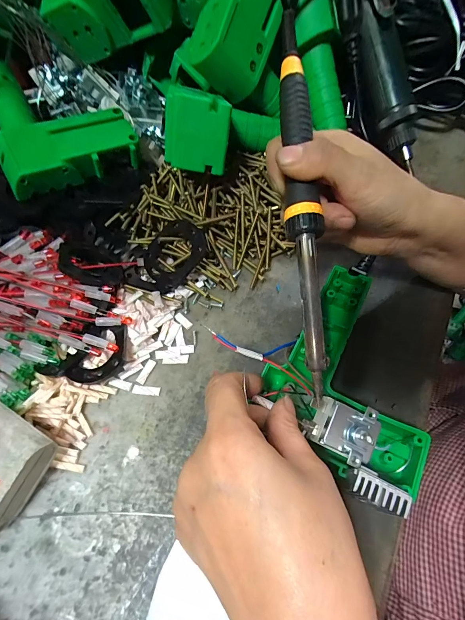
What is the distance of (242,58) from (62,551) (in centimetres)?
39.7

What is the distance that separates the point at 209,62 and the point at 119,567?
386 mm

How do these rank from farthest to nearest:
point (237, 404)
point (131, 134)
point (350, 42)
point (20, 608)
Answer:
point (350, 42) > point (131, 134) > point (20, 608) > point (237, 404)

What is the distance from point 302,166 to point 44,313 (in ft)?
0.695

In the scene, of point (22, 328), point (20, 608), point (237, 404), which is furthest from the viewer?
point (22, 328)

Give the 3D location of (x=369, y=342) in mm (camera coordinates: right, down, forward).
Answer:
(119, 30, 260)

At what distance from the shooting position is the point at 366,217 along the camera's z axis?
0.670 ft

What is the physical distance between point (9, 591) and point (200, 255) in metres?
0.260

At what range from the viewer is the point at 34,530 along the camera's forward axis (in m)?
0.196

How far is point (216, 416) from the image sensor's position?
0.454 feet

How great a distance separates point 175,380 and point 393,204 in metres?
0.199

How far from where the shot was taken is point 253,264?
0.303 meters

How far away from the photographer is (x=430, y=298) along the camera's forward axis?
28.2 cm

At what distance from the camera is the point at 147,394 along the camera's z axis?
0.241m

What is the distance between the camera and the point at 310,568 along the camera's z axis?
0.099 metres

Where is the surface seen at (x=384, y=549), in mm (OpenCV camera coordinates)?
(98, 155, 181)

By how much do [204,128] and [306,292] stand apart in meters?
0.158

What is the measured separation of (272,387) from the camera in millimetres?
231

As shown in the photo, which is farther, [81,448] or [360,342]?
[360,342]

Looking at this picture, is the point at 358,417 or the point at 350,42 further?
the point at 350,42

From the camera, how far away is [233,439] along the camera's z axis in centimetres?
12.4

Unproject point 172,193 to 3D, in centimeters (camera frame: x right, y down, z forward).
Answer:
(-5.6, -10.8, 31.3)
